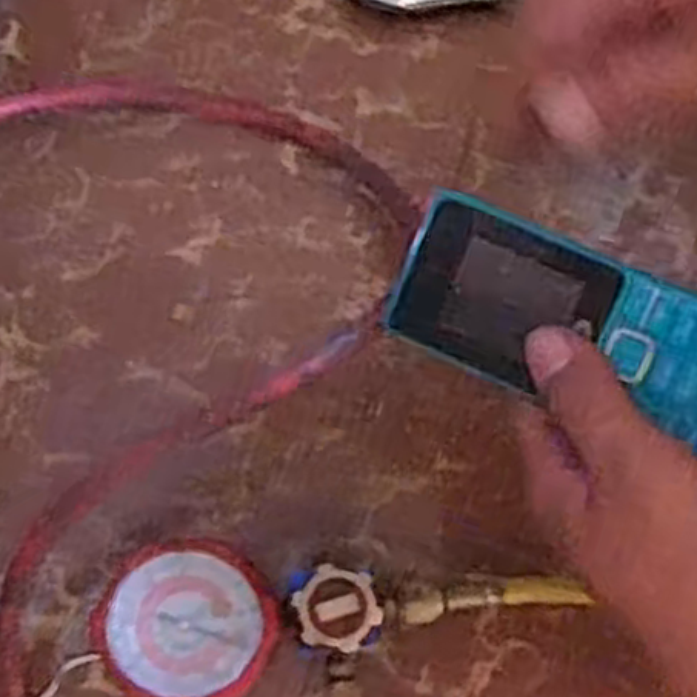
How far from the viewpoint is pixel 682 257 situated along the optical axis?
548 mm

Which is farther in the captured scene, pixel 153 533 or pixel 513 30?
pixel 513 30

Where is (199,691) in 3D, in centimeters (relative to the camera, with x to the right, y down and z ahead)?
(-6.2, 14.3, 45.7)

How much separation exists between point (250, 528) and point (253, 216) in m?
0.15

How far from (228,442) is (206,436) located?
0.01m

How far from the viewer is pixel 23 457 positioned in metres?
0.52

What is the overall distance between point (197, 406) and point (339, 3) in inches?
8.67

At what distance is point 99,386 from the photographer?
0.53 m

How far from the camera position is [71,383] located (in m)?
0.53

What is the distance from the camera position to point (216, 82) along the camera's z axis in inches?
22.20

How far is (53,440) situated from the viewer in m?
0.53

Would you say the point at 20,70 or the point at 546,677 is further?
the point at 20,70

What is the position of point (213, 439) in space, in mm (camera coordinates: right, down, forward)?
(-64, 43, 522)

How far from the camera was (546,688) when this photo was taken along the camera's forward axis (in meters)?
0.50

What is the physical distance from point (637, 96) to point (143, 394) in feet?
0.93

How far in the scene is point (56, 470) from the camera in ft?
1.71

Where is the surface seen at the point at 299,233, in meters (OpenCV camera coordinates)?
(-0.024, -0.056, 0.549)

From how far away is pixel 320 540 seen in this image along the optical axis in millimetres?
508

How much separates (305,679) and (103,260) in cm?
22.3

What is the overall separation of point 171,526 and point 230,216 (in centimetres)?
15.5

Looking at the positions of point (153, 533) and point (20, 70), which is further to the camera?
point (20, 70)
